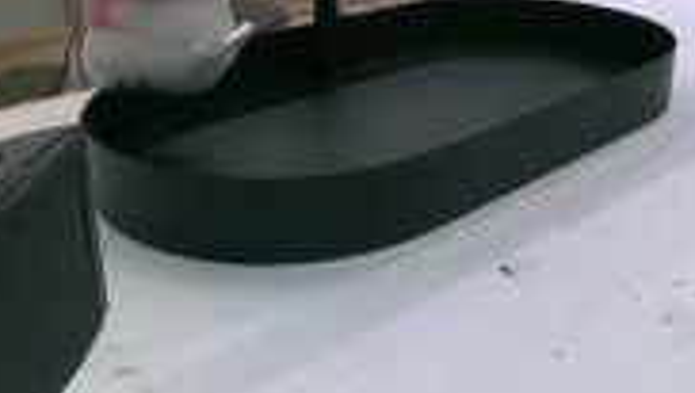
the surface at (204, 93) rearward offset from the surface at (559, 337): 15.0 centimetres.
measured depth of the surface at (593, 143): 33.7 centimetres.
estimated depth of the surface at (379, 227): 26.9 centimetres.
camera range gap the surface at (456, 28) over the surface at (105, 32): 15.0 centimetres.
